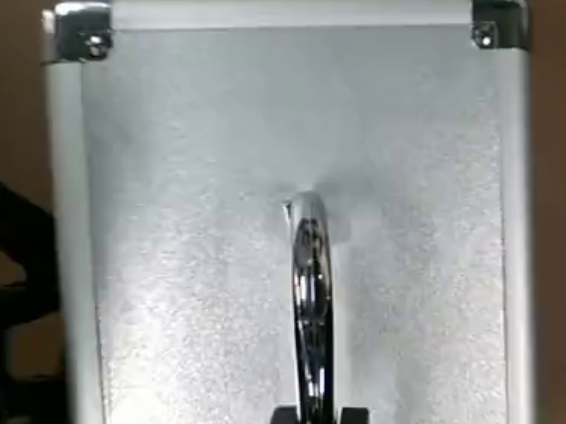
distance camera to the spot at (403, 218) ... 19 cm
camera depth of the spot at (8, 86) ... 38 cm
measured distance the spot at (495, 33) to the spot at (65, 215) ... 15 cm
distance the spot at (260, 236) to the spot at (174, 296) ... 3 cm
true distance the spot at (8, 86) to the spot at (403, 218) ... 29 cm
